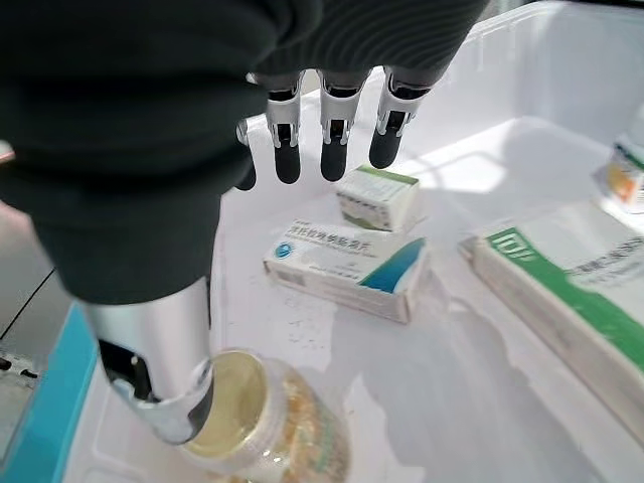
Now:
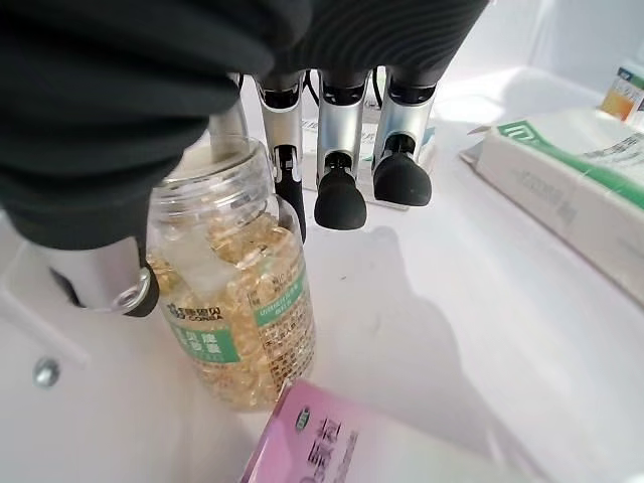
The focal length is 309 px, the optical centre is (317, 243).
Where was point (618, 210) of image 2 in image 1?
[612, 351]
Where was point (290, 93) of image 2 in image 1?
on the gripper
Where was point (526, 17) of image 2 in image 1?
[516, 84]
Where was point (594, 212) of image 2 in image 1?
[589, 348]
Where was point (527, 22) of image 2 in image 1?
[517, 88]
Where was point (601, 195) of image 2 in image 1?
[593, 333]
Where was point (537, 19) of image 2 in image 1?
[528, 84]
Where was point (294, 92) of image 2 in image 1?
on the gripper
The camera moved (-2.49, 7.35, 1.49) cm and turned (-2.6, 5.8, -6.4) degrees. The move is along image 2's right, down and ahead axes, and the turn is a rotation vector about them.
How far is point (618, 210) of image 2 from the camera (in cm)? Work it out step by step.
In image 1: (612, 351)
Lens distortion: small
With the camera's turn undone = (612, 351) rotated by (2.6, -5.8, 6.4) degrees = (542, 355)
Parallax in y = 355 - 210 = 145 px
Pixels from centre = 355 - 243 = 112 px
Depth = (focal length * move down - pixels from centre * move ahead) / parallax = (309 * 7.35 - 112 * 1.49) / 145 = (2271.15 - 166.88) / 145 = 2104.27 / 145 = 14.5 cm
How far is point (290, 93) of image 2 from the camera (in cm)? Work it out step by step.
In image 1: it moves with the camera, so can't triangulate
Estimated depth ≈ 11.9 cm
